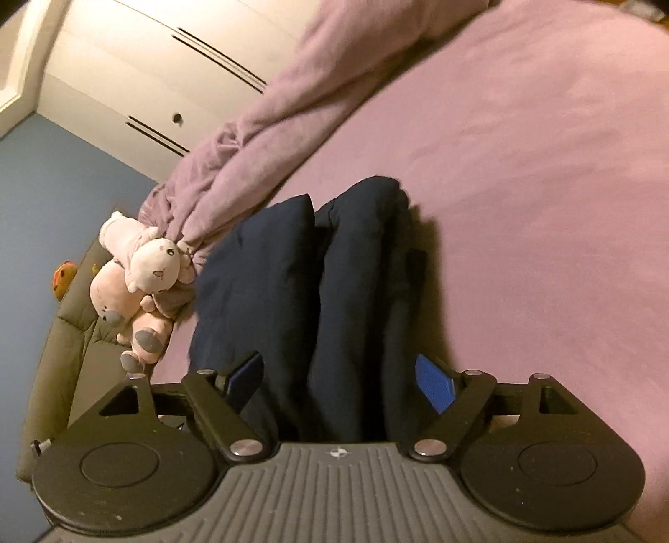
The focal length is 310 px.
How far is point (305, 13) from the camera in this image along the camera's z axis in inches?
54.09

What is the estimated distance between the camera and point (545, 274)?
0.173 meters

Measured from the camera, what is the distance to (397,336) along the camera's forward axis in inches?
7.28

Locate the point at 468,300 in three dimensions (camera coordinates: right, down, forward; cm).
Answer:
(9.2, 1.3, 21.2)

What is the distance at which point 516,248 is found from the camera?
0.197 metres

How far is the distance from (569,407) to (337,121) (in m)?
0.598

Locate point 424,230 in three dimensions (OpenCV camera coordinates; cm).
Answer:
(7.6, -4.7, 27.3)

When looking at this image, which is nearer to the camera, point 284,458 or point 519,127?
point 284,458

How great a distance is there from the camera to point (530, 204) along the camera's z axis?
19.8 centimetres

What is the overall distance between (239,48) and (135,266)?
5.380 feet

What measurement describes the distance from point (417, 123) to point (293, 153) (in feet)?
1.046

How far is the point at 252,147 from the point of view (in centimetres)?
64.0

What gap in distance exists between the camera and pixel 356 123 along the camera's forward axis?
499mm

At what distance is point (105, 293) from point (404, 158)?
1117mm

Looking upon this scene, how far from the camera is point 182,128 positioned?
195.8 cm

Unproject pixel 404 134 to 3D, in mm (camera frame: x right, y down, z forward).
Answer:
(82, -190, 366)

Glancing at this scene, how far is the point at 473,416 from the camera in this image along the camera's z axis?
6.7 cm

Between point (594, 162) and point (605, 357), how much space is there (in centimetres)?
14.0

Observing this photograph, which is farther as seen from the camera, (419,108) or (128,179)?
(128,179)

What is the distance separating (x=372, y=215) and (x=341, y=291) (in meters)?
0.065

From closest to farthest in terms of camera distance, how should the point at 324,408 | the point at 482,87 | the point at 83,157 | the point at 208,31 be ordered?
the point at 324,408 → the point at 482,87 → the point at 208,31 → the point at 83,157

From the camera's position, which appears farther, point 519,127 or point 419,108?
point 419,108

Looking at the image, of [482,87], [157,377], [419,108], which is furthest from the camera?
[157,377]
